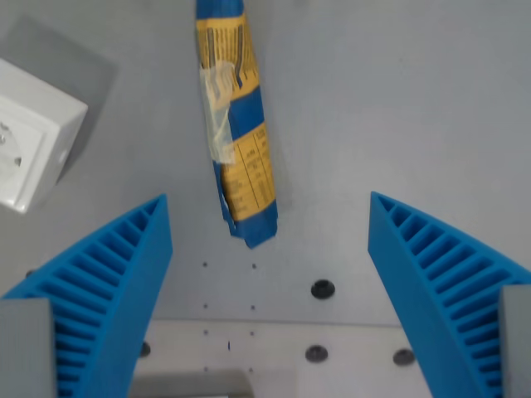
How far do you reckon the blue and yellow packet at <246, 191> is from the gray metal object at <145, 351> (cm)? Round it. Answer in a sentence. Between the blue and yellow packet at <246, 191> and the gray metal object at <145, 351>, the distance is 18 cm.
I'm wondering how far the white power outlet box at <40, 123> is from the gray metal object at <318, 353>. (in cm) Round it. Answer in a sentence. Between the gray metal object at <318, 353> and the white power outlet box at <40, 123>, the distance is 26 cm.
